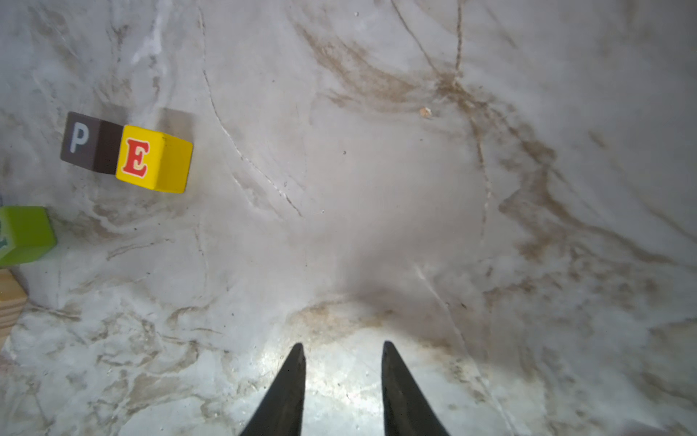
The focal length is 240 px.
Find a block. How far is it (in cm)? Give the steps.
Position in the image: (90, 135)
Endpoints: (86, 168), (97, 118)
Apparent size = sqrt((97 - 86)^2 + (168 - 118)^2) = 51 px
Physical size ≈ 2.9 cm
Distance = focal length * physical size / apparent size = 240 * 2.9 / 51 = 13.6 cm
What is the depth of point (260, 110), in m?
0.134
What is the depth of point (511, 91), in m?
0.105
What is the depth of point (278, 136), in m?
0.131
